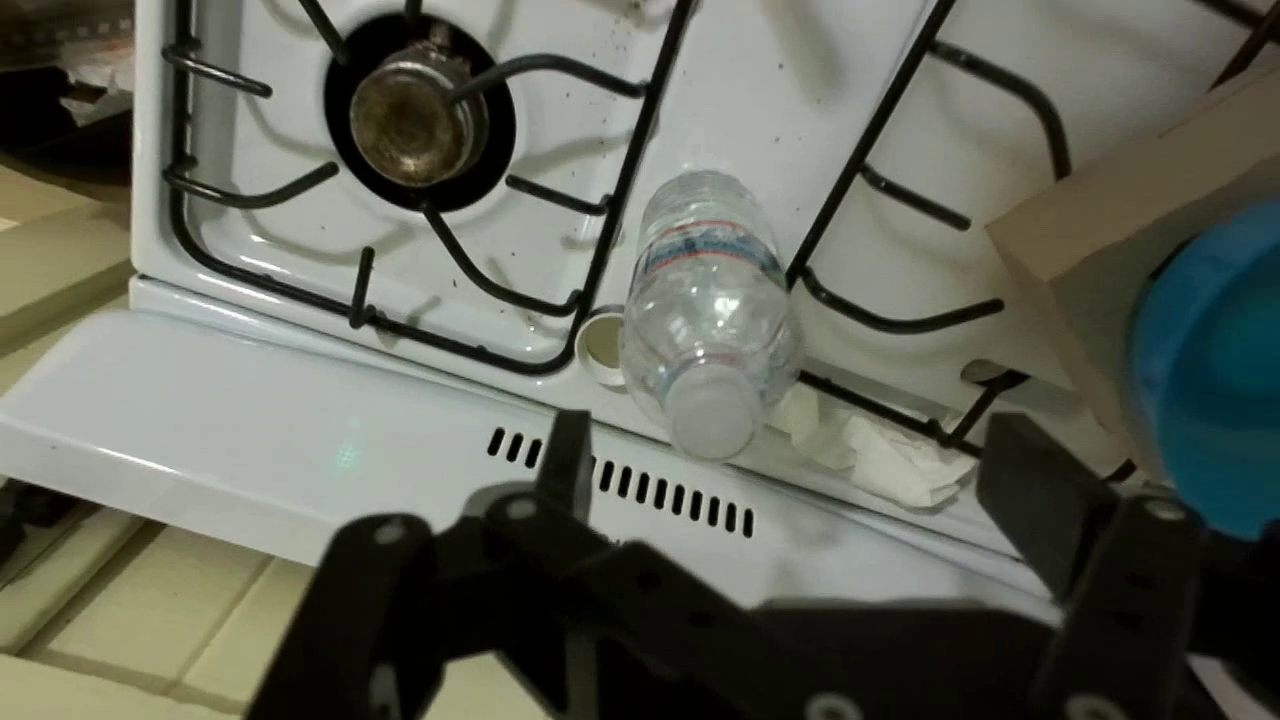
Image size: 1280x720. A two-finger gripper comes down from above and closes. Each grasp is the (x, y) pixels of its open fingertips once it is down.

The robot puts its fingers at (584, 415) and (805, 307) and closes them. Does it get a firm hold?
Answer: No

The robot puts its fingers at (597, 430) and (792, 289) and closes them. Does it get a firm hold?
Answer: No

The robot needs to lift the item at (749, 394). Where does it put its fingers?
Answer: [[648, 272], [781, 448]]

